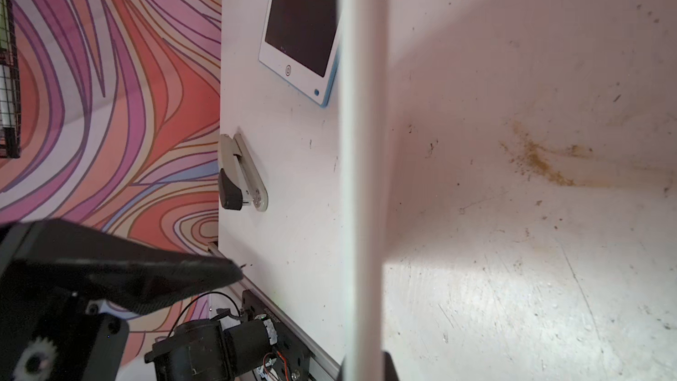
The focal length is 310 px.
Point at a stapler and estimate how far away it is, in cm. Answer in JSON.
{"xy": [240, 186], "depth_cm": 48.0}
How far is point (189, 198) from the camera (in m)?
0.634
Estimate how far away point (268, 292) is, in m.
0.479
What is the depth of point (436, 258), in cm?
26.1
